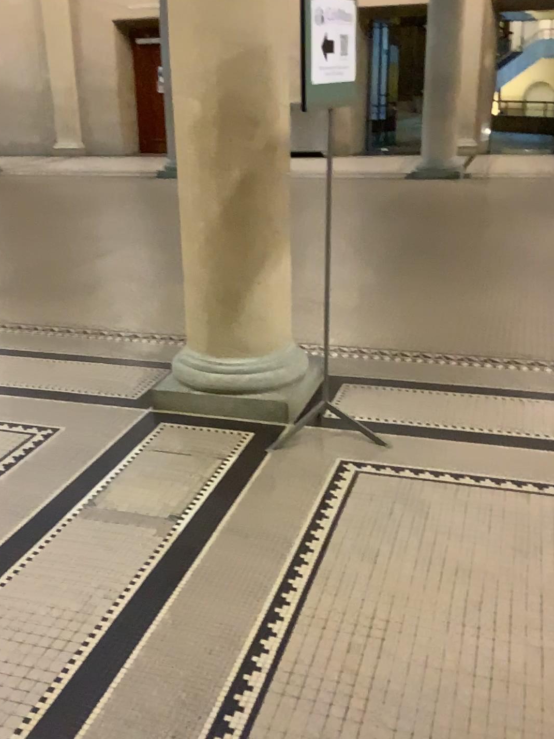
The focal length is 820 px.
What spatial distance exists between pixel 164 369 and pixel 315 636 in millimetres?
2394

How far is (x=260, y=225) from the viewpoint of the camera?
3848mm

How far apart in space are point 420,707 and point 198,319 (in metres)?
2.29

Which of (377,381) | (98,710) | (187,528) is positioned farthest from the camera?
(377,381)

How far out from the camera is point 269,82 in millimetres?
3683

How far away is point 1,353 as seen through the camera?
15.9 feet

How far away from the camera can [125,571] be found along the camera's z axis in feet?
9.03

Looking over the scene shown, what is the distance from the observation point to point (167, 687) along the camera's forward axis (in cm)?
221

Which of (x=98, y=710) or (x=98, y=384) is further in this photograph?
(x=98, y=384)

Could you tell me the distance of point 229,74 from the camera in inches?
142

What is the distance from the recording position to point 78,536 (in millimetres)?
2973

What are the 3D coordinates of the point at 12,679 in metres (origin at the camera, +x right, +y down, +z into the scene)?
(-0.73, 0.86, 2.23)

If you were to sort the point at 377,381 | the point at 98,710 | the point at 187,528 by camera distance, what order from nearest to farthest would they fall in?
1. the point at 98,710
2. the point at 187,528
3. the point at 377,381

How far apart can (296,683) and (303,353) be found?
2618 millimetres

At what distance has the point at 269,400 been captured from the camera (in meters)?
4.00

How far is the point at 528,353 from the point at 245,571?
98.8 inches

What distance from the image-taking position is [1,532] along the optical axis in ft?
9.82

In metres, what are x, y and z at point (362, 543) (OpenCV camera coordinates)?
(0.30, 0.62, 2.90)

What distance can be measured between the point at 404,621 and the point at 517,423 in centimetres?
161

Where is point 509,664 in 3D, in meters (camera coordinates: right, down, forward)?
(0.65, 0.82, 2.29)

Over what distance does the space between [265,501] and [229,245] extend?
4.21 feet

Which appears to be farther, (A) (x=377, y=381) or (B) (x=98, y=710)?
(A) (x=377, y=381)

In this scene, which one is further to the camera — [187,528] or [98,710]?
[187,528]
